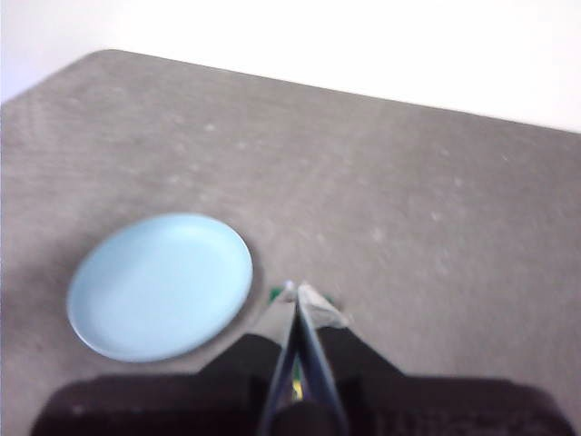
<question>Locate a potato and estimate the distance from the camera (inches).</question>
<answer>I'd need a view that shows the potato, and this one doesn't.</answer>
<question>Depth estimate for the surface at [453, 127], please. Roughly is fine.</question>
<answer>27 inches, roughly.</answer>
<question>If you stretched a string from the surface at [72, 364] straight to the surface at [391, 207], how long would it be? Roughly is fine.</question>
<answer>I get 17 inches.</answer>
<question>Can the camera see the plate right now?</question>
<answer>Yep</answer>
